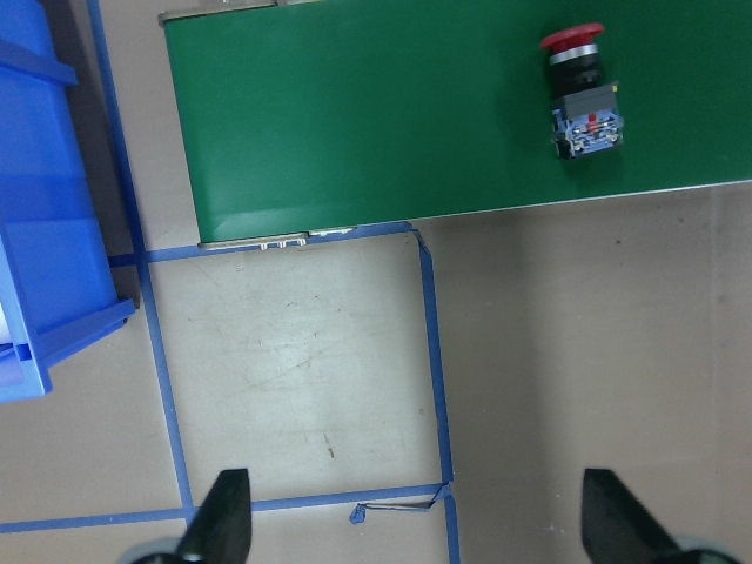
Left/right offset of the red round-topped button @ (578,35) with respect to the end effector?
Right 11.1 cm.

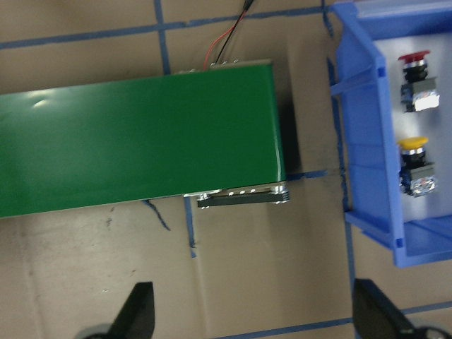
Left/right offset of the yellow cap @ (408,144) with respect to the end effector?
Right 22.9 cm.

